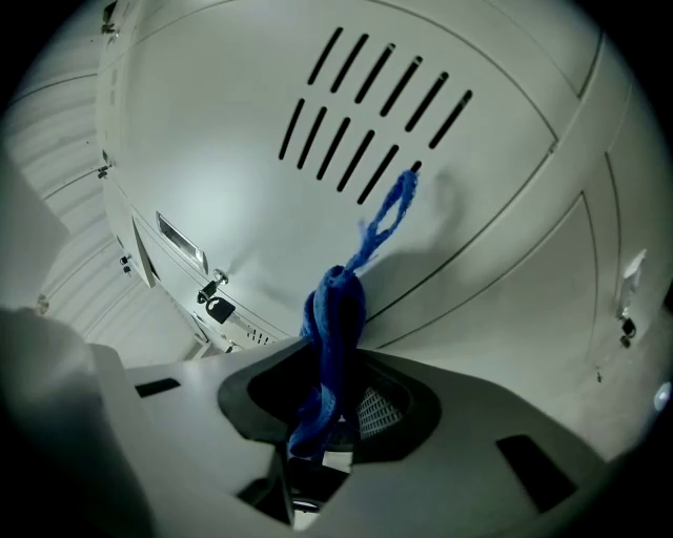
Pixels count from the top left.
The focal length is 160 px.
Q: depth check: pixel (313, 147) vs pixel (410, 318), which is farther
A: It would be pixel (410, 318).
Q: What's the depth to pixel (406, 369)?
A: The camera is 63 mm from pixel (406, 369).
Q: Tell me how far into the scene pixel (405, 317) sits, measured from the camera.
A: About 110 mm.
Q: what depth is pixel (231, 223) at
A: 105 mm from the camera.
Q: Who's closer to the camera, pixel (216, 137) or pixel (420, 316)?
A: Looks like pixel (216, 137).
